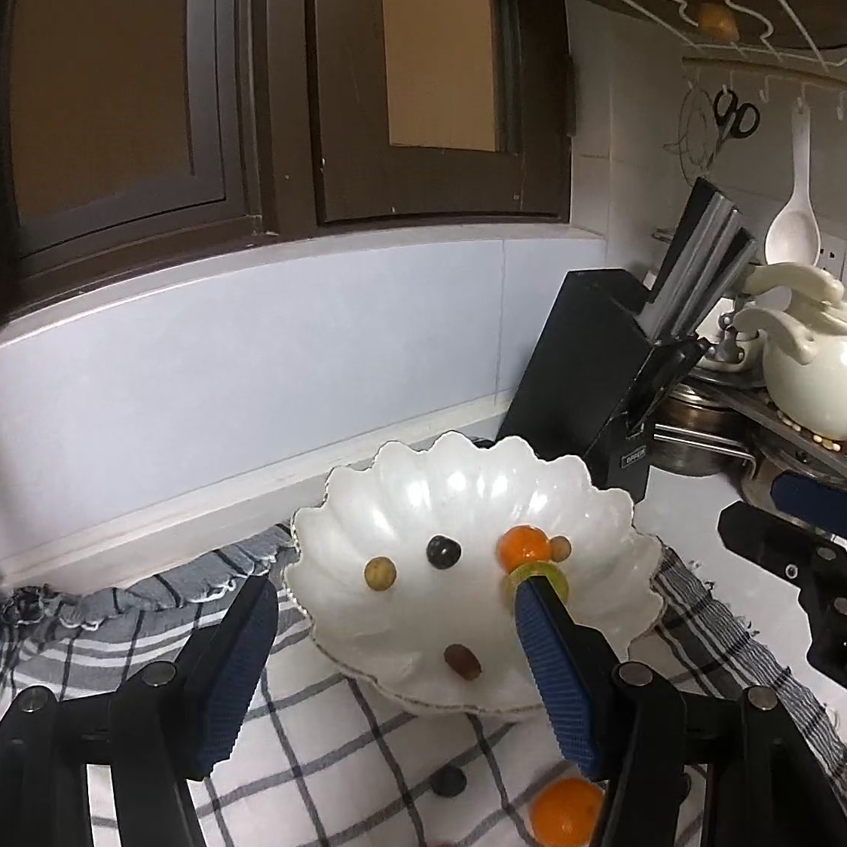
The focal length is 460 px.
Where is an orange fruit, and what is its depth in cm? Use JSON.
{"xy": [524, 542], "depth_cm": 36.5}
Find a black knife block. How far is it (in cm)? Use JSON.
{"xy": [591, 383], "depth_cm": 38.0}
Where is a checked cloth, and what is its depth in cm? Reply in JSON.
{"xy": [316, 817], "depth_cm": 22.3}
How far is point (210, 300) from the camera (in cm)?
33.0
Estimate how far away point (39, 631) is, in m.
0.307
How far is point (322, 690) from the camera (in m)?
0.304
